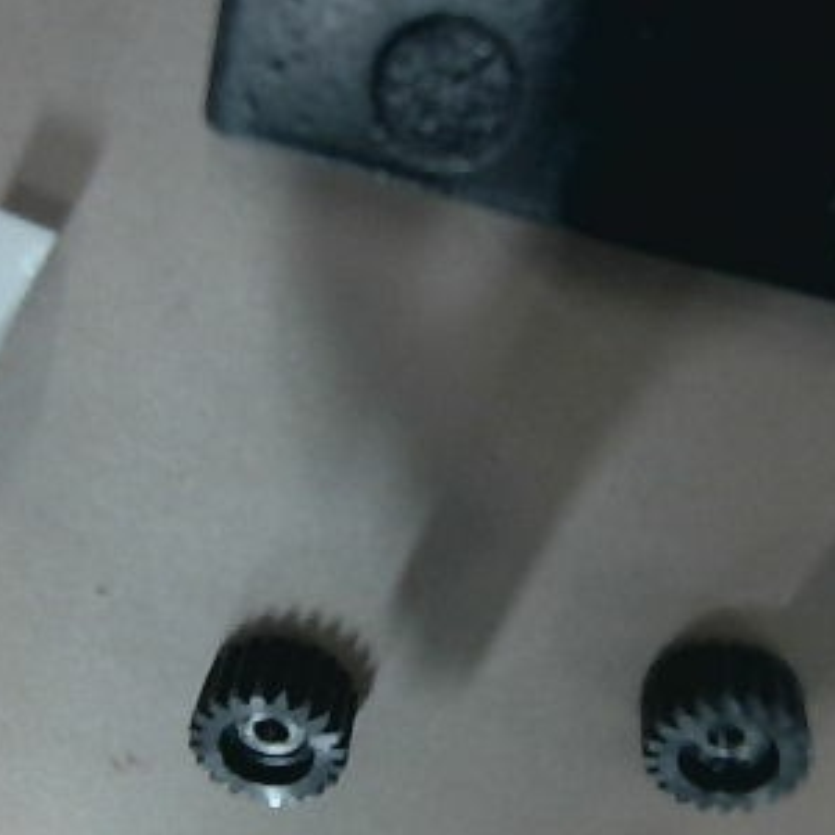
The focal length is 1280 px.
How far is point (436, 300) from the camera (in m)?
0.145
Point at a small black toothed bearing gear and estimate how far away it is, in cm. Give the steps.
Position in the image: (722, 706)
Opposite edges: (726, 642), (726, 808)
Span in the image = 808 - 642 = 166 px
Physical span ≈ 2.3 cm
Distance from the camera = focal length × physical span / span in the image = 1280 × 2.3 / 166 = 17.7 cm
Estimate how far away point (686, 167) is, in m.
0.122
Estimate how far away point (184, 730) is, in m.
0.188
